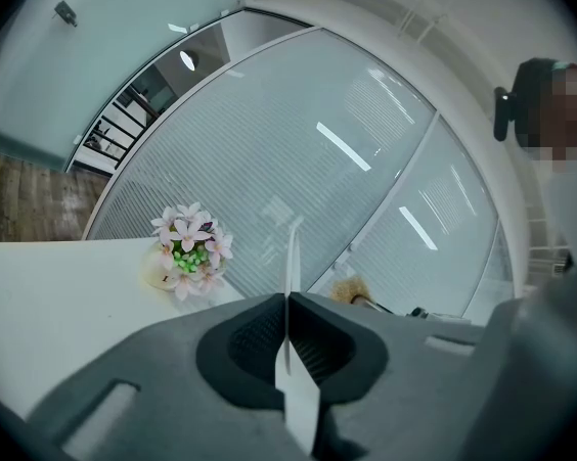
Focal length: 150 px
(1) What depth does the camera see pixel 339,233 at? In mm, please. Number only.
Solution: 626
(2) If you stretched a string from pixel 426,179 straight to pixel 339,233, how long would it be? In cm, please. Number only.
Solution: 61.1
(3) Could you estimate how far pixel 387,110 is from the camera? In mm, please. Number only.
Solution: 647
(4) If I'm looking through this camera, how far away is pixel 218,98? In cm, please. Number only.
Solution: 58.9
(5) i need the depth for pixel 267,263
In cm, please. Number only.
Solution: 60.8
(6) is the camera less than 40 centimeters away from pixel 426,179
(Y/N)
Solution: N
